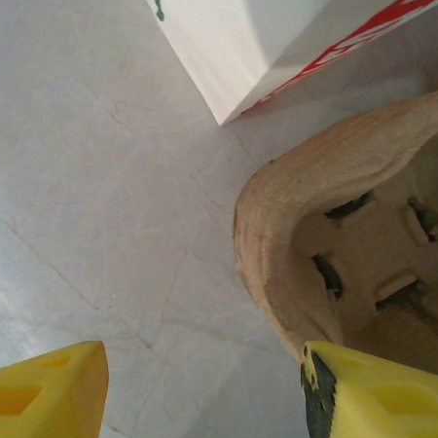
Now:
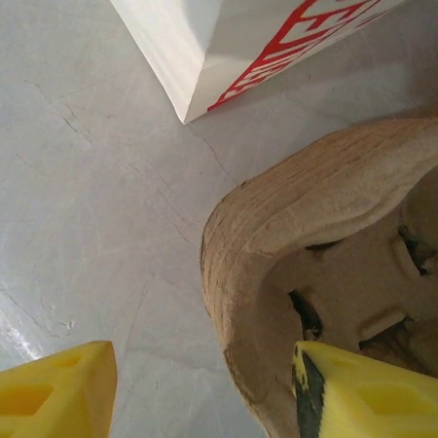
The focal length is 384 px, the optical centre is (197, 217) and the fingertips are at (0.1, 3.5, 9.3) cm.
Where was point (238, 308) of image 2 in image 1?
[275, 249]
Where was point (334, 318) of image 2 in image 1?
[353, 280]
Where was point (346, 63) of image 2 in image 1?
[357, 63]
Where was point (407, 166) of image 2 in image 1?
[413, 131]
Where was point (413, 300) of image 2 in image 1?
[423, 264]
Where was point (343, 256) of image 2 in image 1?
[359, 224]
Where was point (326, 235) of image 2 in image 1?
[347, 190]
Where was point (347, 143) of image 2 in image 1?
[362, 119]
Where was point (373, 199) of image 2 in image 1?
[385, 157]
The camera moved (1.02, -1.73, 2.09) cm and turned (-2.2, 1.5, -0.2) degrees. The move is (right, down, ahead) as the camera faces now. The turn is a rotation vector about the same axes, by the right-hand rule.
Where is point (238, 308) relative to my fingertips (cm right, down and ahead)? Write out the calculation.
In image 1: (275, 249)
Lens distortion: small
With the camera's turn undone = (275, 249) rotated by (2.2, -1.5, 0.2) degrees = (264, 234)
Shift in y = 234 - 308 = -74 px
Pixels from centre = 234 - 217 = 17 px
Depth = (focal length · move down - pixels from centre · move ahead) / shift = (384 · (-1.73) - 17 · 2.09) / (-74) = (-664.32 - 35.53) / (-74) = -699.85 / (-74) = 9.5 cm
Right of the camera = (x - centre x) · depth / focal length = (238 - 197) · 9.5 / 384 = 1.0 cm
Down from the camera = (y - centre y) · depth / focal length = (308 - 217) · 9.5 / 384 = 2.3 cm
Offset = (right, down, depth) - fingertips = (1.0, 2.3, 9.5) - (0.1, 3.5, 9.3) = (0.9, -1.2, 0.2) cm
Would the fingertips close on that exact spot? maybe
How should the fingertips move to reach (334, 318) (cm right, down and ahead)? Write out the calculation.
In image 1: (353, 280)
Lens distortion: small
With the camera's turn undone = (353, 280) rotated by (2.2, -1.5, 0.2) degrees = (340, 265)
Shift in y = 265 - 318 = -53 px
Pixels from centre = 265 - 217 = 48 px
Depth = (focal length · move down - pixels from centre · move ahead) / shift = (384 · (-1.73) - 48 · 2.09) / (-53) = (-664.32 - 100.32) / (-53) = -764.64 / (-53) = 14.4 cm
Right of the camera = (x - centre x) · depth / focal length = (334 - 197) · 14.4 / 384 = 5.1 cm
Down from the camera = (y - centre y) · depth / focal length = (318 - 217) · 14.4 / 384 = 3.8 cm
Offset = (right, down, depth) - fingertips = (5.1, 3.8, 14.4) - (0.1, 3.5, 9.3) = (5.0, 0.3, 5.1) cm
Would the fingertips close on that exact spot? no
